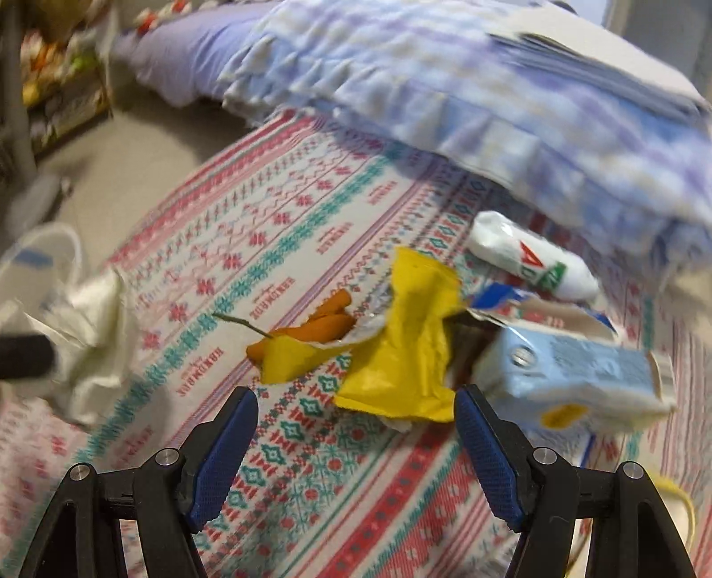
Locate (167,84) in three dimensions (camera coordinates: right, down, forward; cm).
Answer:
(-63.1, -71.5, 77.8)

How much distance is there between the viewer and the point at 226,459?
71 mm

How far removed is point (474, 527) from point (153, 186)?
3.312 feet

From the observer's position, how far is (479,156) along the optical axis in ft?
0.80

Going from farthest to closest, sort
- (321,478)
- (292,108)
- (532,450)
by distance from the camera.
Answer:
(292,108)
(321,478)
(532,450)

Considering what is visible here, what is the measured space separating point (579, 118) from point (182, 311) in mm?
346

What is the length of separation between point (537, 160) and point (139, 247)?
34.8 centimetres

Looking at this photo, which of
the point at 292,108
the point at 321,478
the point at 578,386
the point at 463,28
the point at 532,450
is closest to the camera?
the point at 532,450

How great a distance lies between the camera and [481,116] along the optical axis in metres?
0.23

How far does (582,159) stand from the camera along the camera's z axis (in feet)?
0.68

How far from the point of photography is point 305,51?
0.33 meters

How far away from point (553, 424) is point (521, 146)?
208 millimetres

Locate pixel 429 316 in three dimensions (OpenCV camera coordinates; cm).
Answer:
(4.1, 0.9, 18.7)

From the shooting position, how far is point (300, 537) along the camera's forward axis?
5.59 inches

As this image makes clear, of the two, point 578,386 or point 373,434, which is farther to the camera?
point 373,434

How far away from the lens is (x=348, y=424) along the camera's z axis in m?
0.18

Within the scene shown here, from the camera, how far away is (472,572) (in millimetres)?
130

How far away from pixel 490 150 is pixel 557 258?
10.3cm

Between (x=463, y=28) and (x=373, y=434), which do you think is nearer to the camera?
(x=373, y=434)

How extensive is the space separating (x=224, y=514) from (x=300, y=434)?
6.7cm

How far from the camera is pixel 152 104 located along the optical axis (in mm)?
1102

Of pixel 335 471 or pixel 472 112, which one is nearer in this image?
pixel 335 471

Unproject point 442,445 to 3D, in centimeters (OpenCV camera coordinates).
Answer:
(4.9, 8.4, 17.5)
